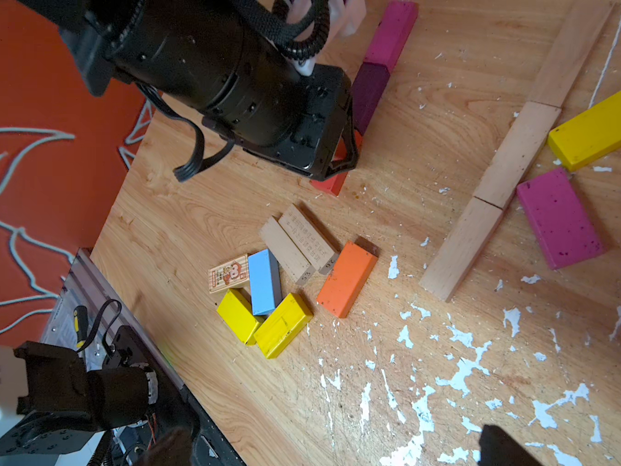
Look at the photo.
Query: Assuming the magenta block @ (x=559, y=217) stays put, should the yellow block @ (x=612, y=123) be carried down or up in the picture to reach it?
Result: Down.
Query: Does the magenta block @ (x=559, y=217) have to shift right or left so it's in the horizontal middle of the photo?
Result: Left.
